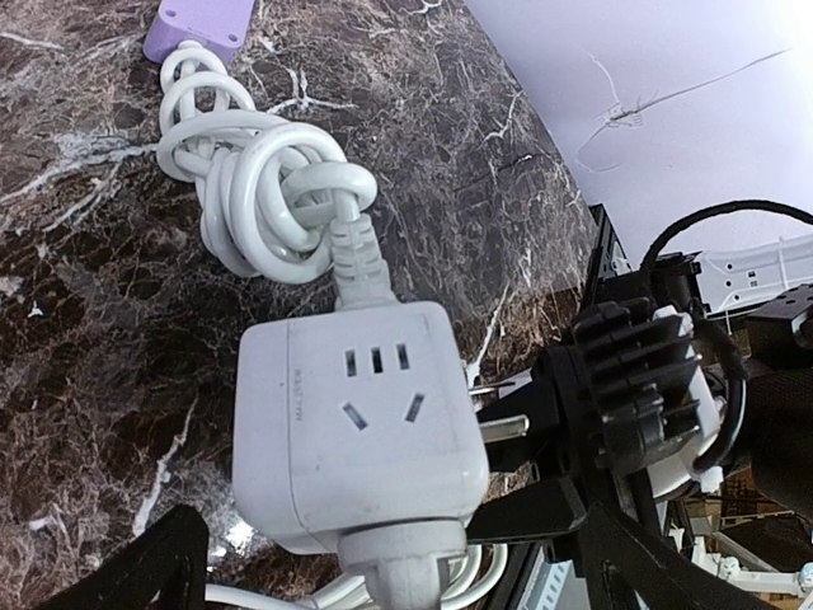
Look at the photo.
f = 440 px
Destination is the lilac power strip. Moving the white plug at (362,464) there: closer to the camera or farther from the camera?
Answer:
farther
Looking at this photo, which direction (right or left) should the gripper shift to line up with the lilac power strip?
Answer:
left
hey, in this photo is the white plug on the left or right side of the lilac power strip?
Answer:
right
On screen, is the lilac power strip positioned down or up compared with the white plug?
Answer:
up
